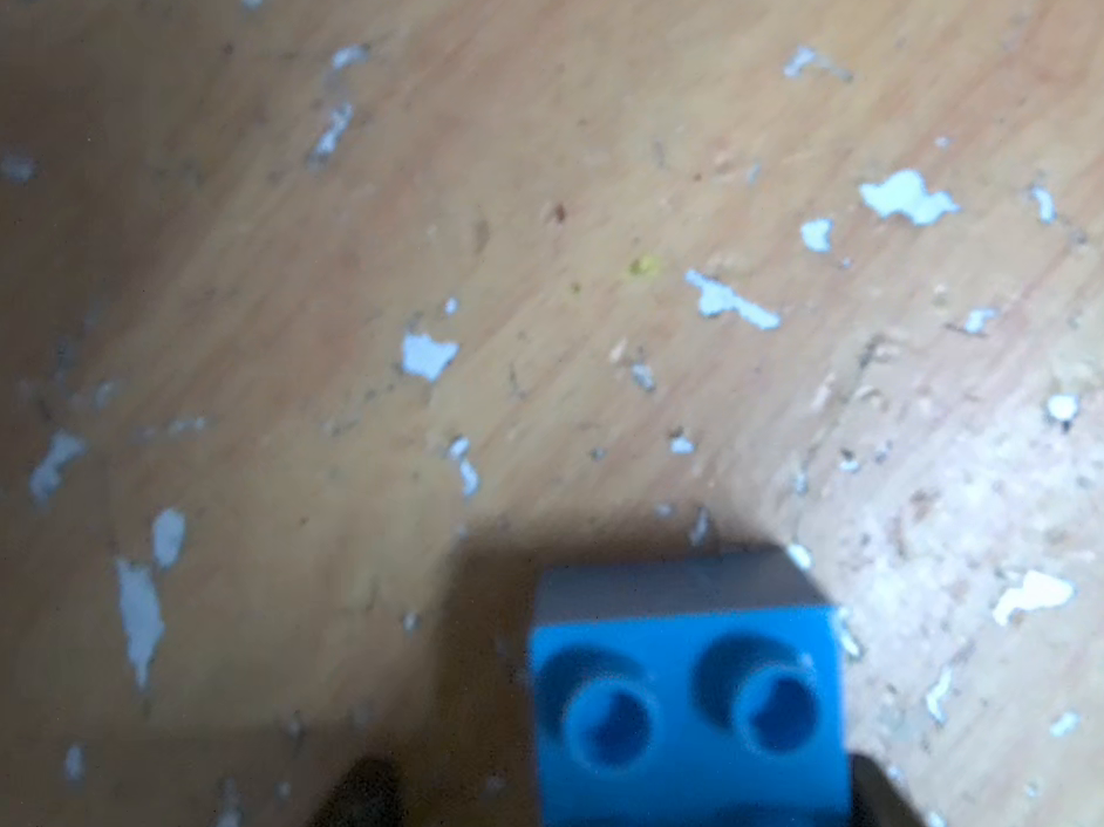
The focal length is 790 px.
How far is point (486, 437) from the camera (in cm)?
9.3
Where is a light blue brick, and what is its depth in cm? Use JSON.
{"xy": [689, 804], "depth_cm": 7.6}
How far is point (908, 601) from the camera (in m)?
0.097
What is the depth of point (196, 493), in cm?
9.2
